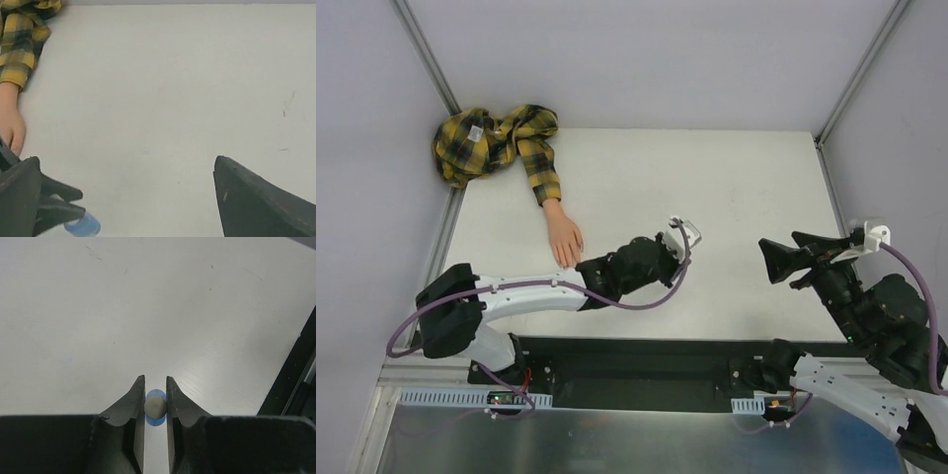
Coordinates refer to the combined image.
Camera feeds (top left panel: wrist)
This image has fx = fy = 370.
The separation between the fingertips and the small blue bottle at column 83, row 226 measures 27.1 centimetres.
